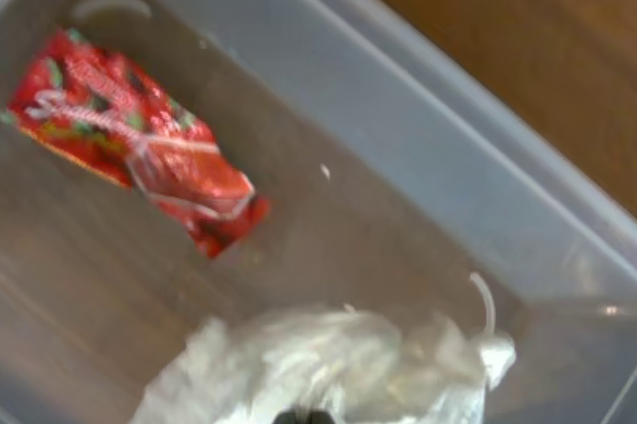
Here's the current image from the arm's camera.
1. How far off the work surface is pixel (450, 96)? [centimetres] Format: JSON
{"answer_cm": 9.3}
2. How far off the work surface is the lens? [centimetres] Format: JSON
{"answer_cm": 26.1}
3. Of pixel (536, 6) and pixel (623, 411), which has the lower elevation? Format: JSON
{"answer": "pixel (536, 6)"}
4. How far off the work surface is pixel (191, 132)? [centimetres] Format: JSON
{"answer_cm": 1.9}
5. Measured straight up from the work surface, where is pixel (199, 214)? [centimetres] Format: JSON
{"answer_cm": 1.5}
